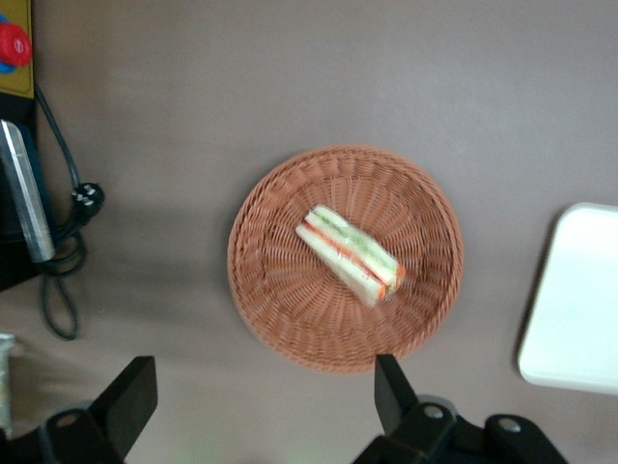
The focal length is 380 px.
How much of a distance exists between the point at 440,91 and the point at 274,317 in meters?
0.368

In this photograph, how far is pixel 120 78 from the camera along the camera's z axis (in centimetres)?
46.8

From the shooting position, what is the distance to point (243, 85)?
47.2cm

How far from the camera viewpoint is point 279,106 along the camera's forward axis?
47.8 centimetres

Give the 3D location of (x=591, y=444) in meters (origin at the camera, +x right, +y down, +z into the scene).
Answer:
(0.441, 0.326, 0.590)

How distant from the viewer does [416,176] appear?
0.447 meters

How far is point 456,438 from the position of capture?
0.325ft

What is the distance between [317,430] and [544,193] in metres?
0.478

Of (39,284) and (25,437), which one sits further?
(39,284)

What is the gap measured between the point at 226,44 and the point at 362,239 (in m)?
0.293

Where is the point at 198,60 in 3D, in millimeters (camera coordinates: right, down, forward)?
(-141, -220, 465)

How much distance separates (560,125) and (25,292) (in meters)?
0.763

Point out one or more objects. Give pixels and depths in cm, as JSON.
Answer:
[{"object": "basket", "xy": [270, 290], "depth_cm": 52.1}, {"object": "sandwich", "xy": [350, 255], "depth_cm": 42.8}, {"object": "tray", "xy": [575, 300], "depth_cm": 53.5}]

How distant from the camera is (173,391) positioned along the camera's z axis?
56.1 cm

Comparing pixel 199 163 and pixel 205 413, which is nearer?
pixel 199 163

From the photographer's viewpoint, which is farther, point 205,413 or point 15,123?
point 205,413

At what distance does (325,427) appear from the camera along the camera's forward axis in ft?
1.896

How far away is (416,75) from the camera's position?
473mm
